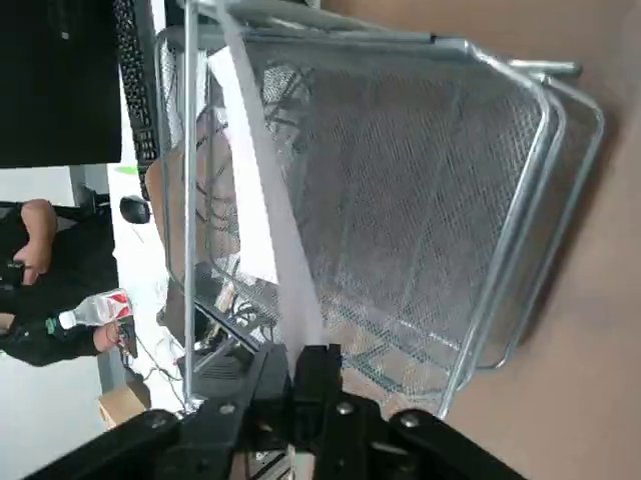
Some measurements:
depth order the point at <158, 406> vs the point at <80, 177> - farther: point at <80, 177>
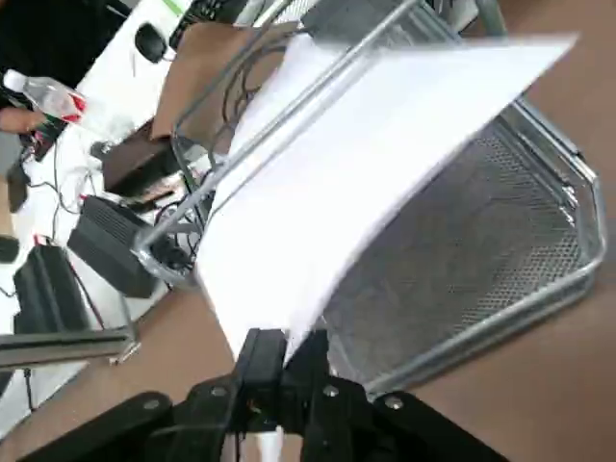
depth order the point at <177, 43> vs the point at <487, 293> - farther: point at <177, 43>
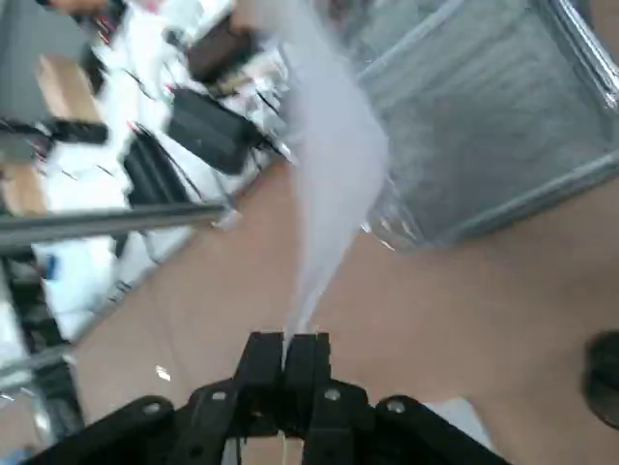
depth order the point at <456, 367> vs the point at <160, 326> - farther: point at <160, 326>
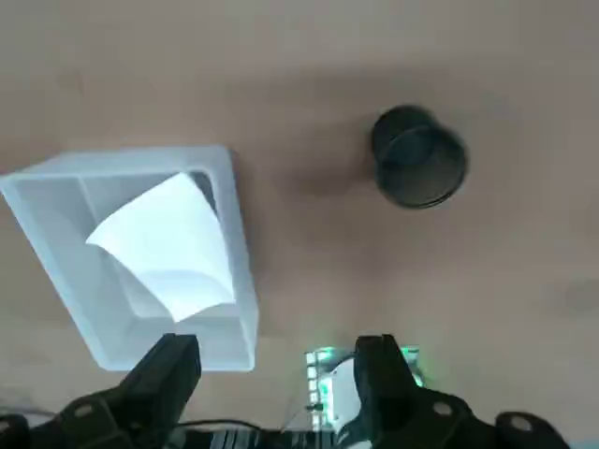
depth order the point at <535, 288> vs the point at <442, 35> - farther: point at <535, 288>
